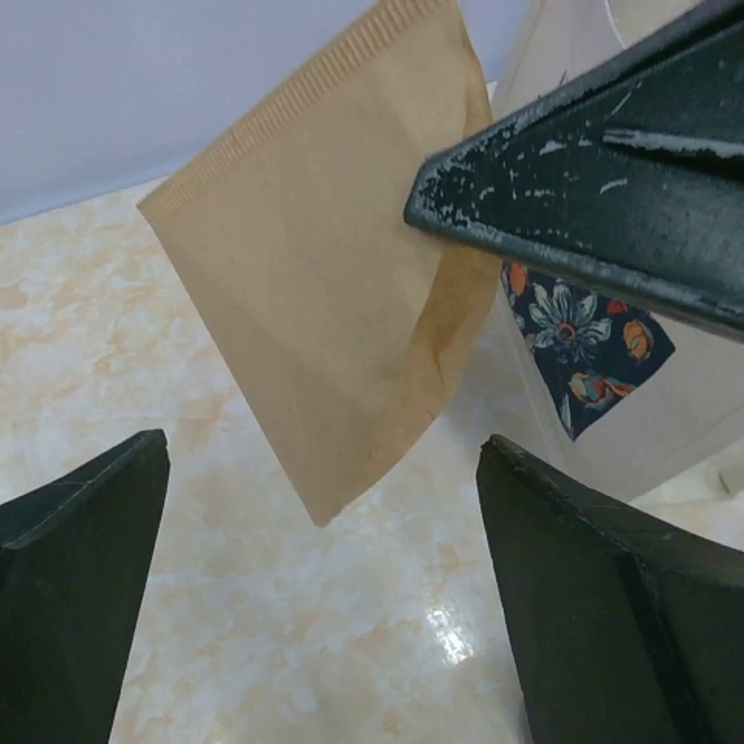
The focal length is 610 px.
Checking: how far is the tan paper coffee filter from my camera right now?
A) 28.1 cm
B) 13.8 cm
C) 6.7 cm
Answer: B) 13.8 cm
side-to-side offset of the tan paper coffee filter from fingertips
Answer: 0.5 cm right
